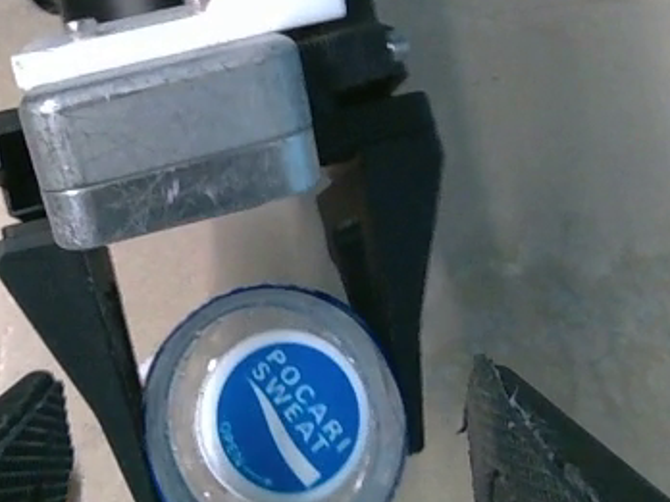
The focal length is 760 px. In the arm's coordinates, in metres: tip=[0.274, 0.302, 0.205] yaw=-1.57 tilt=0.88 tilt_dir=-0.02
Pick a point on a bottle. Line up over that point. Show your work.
Bottle: pixel (278, 445)
Where the gripper would land: (260, 430)
Offset right in the image ≈ 0.003 m
Offset up in the image ≈ -0.003 m
Image right, in the arm's axes = (cos(yaw), sin(yaw)) = (cos(-1.57), sin(-1.57)) = (0.001, -1.000)
Image up, in the arm's axes = (-sin(yaw), cos(yaw)) = (1.000, 0.001)
Move = offset right × image right + offset up × image up = 0.003 × (0.001, -1.000) + (-0.003) × (1.000, 0.001) = (-0.003, -0.003) m
Goal = tip + move = (0.274, 0.302) + (-0.003, -0.003) = (0.271, 0.299) m
Distance to move = √((-0.003)² + (-0.003)²) = 0.004 m
Lined up to begin with (within 0.02 m)? 0.004 < 0.02, so yes
